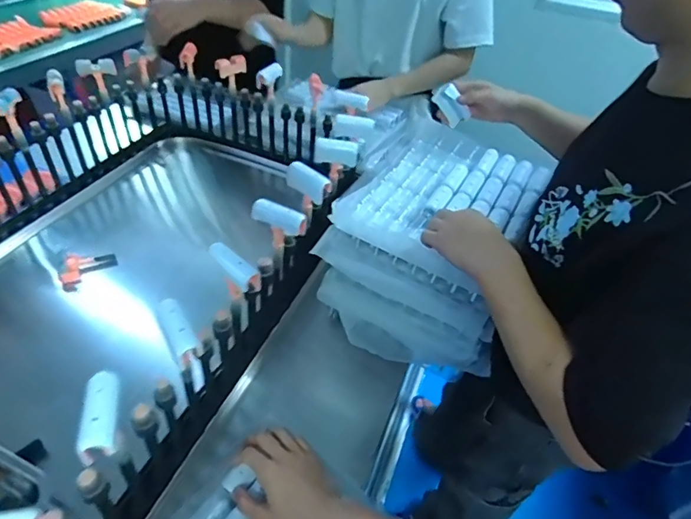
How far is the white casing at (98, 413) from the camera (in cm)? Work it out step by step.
Edge pixels: (98, 371), (92, 464)
Physical span: about 8.6 cm
Apparent span = sqrt((98 - 92)^2 + (464 - 371)^2) = 93 px
Focal length: about 460 px
Distance from the camera = focal length * physical span / apparent span = 460 * 8.6 / 93 = 42.5 cm
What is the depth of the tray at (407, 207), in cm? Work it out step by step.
Edge pixels: (375, 165), (518, 234)
Physical span: about 26.8 cm
Apparent span = sqrt((518 - 375)^2 + (234 - 165)^2) = 159 px
Distance from the camera = focal length * physical span / apparent span = 460 * 26.8 / 159 = 77.5 cm
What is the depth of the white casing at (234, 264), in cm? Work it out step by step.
Edge pixels: (213, 243), (259, 289)
Physical span: about 8.2 cm
Apparent span = sqrt((259 - 213)^2 + (289 - 243)^2) = 65 px
Distance from the camera = focal length * physical span / apparent span = 460 * 8.2 / 65 = 58.0 cm
